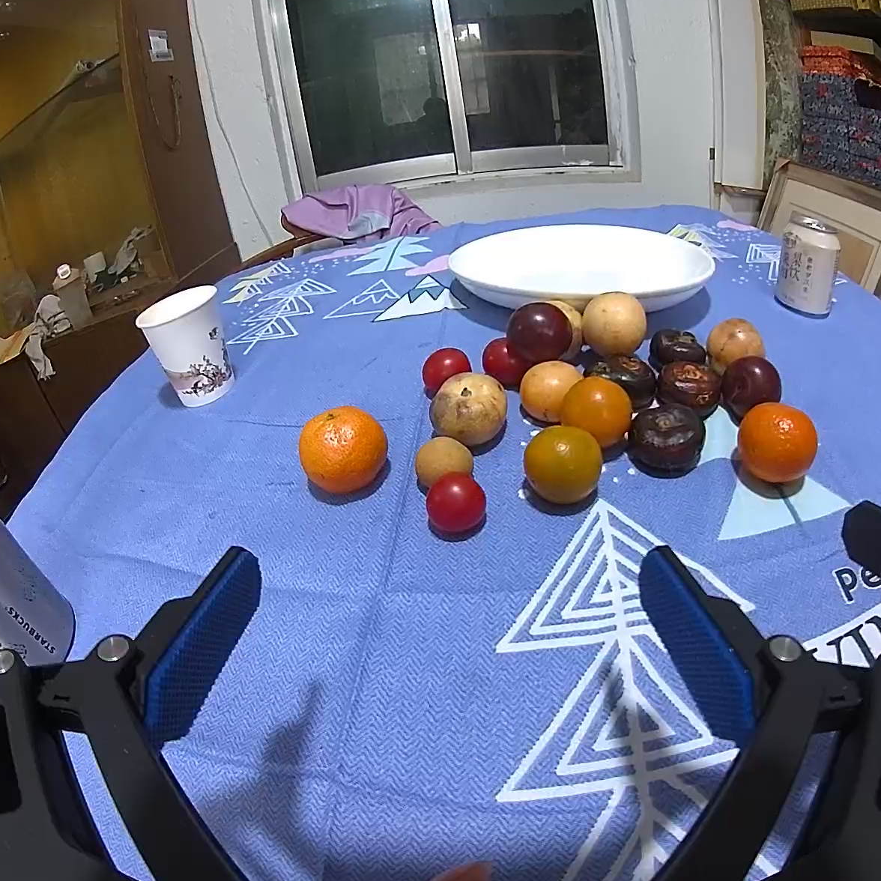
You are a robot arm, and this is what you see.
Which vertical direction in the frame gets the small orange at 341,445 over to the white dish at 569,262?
Up
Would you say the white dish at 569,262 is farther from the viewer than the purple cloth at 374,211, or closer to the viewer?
Closer
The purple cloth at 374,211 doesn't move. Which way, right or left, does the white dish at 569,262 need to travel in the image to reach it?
Left
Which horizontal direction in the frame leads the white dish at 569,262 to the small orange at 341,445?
Left
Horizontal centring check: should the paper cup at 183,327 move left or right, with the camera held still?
Right
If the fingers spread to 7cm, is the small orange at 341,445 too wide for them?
No
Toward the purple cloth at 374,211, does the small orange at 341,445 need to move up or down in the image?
Up
